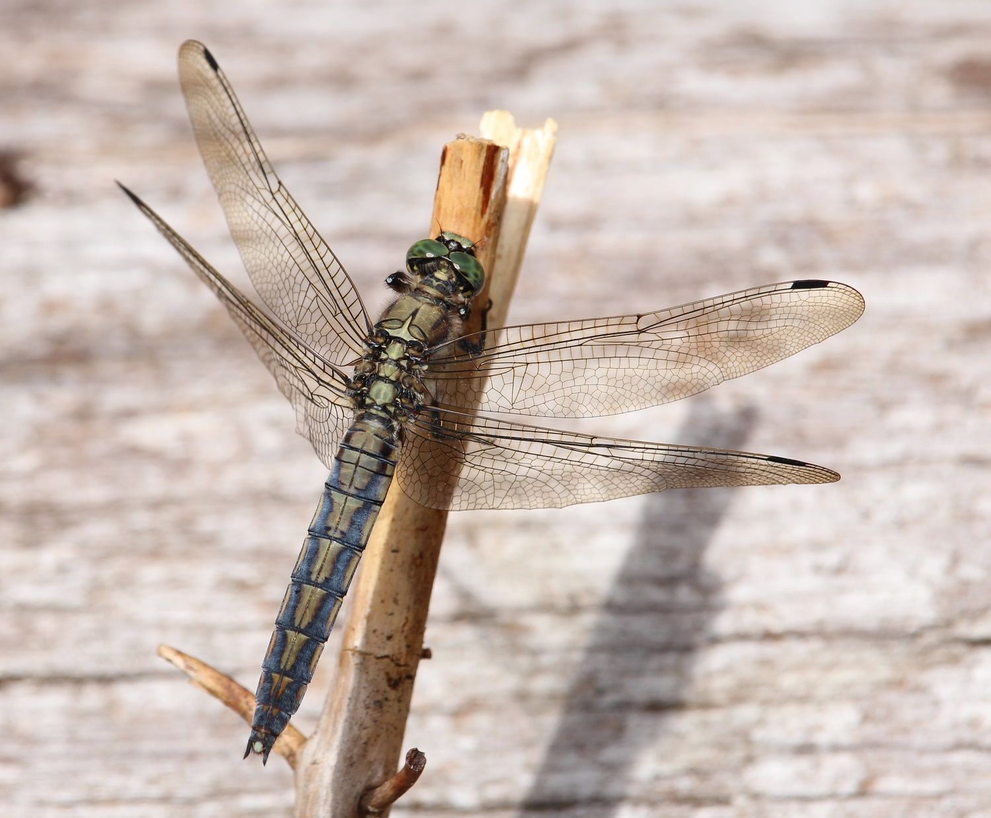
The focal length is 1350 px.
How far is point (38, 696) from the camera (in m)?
0.12
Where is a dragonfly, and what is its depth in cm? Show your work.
Pixel: (454, 380)
Opposite edges: (139, 207), (834, 475)
Apparent span = √((834 - 139)² + (475 - 207)²) = 745 px
Real span ≈ 6.2 cm
Distance = focal length × real span / apparent span = 1350 × 6.2 / 745 = 11.2 cm
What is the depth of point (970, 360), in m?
0.13
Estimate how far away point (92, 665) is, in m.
0.12
